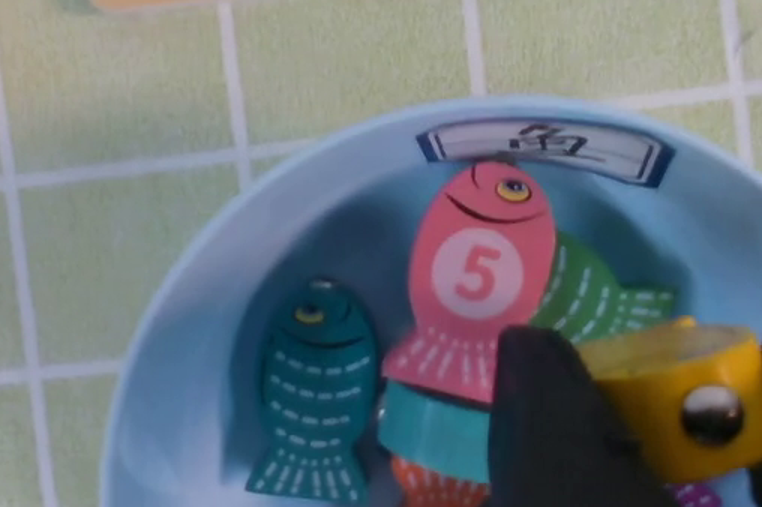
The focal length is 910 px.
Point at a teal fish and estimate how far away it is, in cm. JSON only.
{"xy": [315, 390], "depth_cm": 16.5}
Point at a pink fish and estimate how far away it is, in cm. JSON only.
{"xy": [476, 279], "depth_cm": 15.2}
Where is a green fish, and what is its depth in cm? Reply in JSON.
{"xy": [596, 291], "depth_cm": 16.2}
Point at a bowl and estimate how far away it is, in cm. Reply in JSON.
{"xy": [200, 332], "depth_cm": 15.5}
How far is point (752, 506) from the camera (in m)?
0.161
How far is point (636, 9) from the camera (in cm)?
17.5
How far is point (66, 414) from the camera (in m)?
0.186
